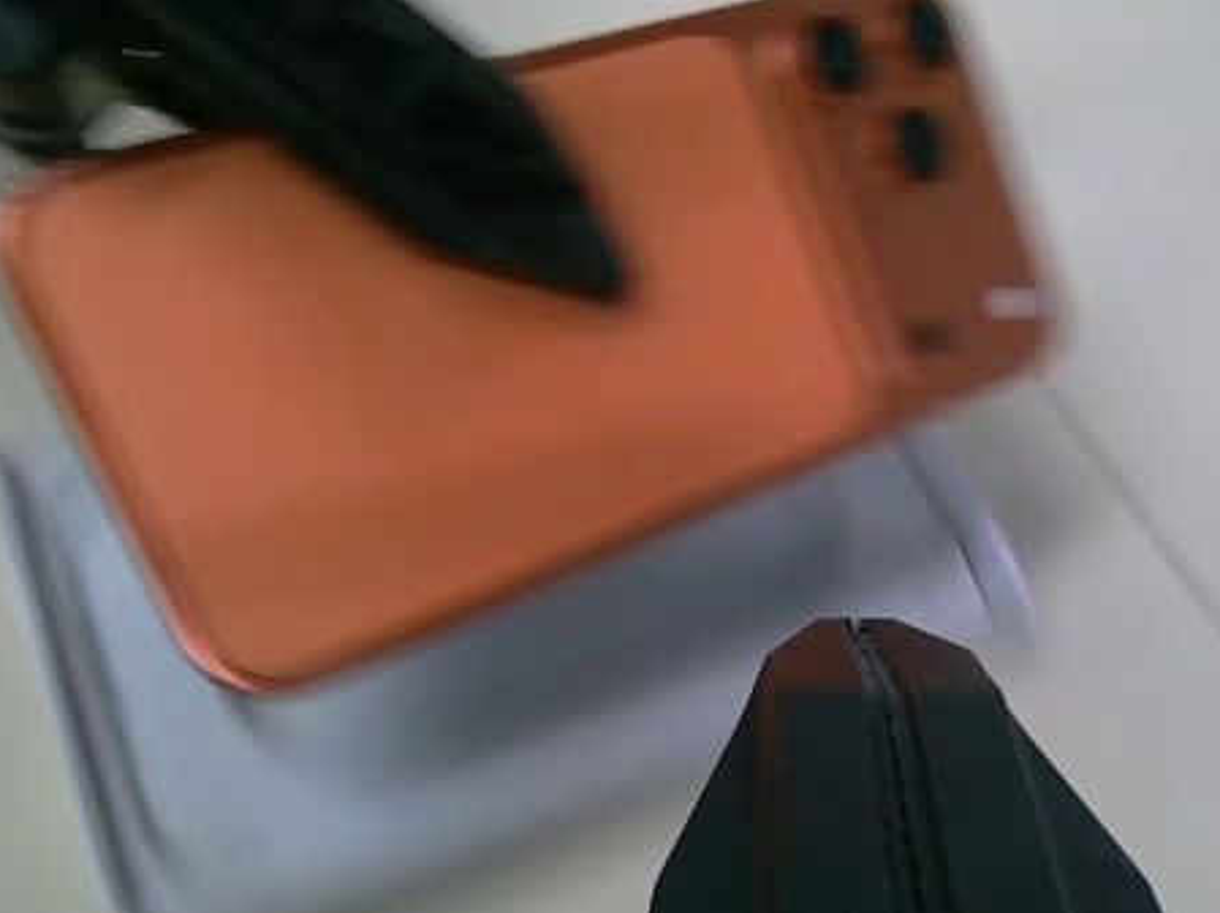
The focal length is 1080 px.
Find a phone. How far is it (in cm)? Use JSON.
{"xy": [354, 441], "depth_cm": 15.6}
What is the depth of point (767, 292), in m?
0.180
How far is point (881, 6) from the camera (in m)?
0.190
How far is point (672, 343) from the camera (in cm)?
17.3
